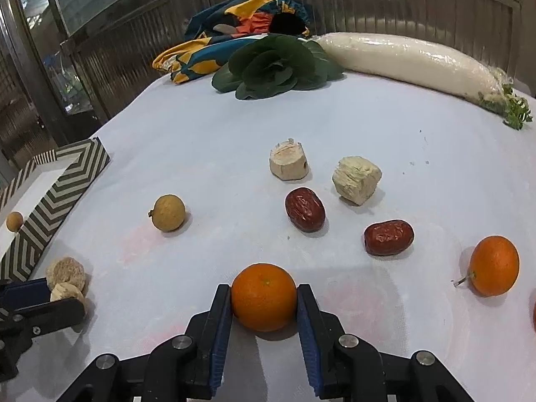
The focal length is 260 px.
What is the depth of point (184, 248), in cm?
16.4
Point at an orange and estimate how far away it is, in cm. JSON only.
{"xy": [264, 297], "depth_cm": 10.6}
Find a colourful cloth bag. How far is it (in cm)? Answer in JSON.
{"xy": [240, 28], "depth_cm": 40.9}
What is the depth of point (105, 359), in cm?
6.4
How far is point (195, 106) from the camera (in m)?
0.318
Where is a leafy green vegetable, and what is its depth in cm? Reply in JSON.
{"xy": [273, 67], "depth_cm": 29.6}
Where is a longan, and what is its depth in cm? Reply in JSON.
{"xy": [168, 212], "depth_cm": 16.3}
